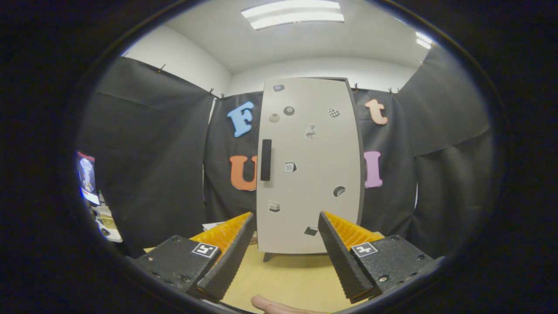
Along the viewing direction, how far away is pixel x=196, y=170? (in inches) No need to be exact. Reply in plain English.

Close to 43 in.

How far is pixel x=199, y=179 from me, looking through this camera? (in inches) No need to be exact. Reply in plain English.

Estimated at 44 in.

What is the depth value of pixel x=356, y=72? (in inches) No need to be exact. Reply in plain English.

Approximately 56 in.

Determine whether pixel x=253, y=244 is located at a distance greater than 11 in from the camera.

Yes

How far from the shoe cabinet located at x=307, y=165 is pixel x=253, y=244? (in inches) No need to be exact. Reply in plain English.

approx 24 in

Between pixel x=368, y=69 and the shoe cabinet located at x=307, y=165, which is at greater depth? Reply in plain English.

It would be pixel x=368, y=69.

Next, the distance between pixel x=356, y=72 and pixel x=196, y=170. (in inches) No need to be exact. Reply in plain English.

Roughly 95 in.

